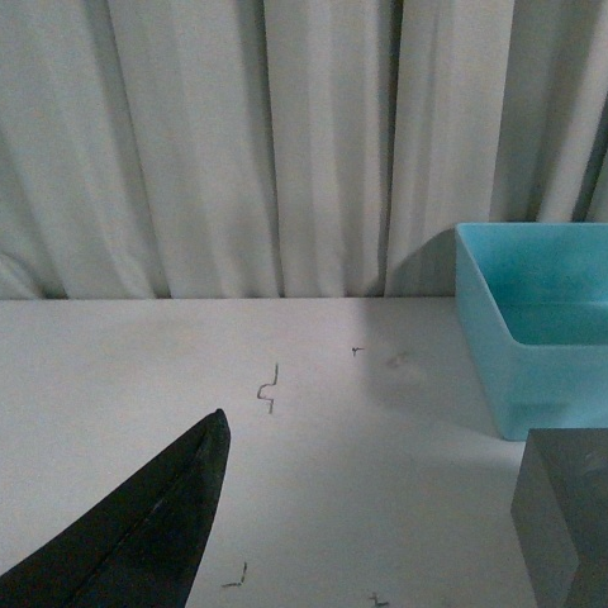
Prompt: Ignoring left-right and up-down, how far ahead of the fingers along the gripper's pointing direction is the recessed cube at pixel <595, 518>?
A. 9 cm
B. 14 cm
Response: A. 9 cm

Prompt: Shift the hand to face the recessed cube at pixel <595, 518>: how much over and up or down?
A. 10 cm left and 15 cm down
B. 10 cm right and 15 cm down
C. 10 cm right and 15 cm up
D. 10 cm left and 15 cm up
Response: B. 10 cm right and 15 cm down

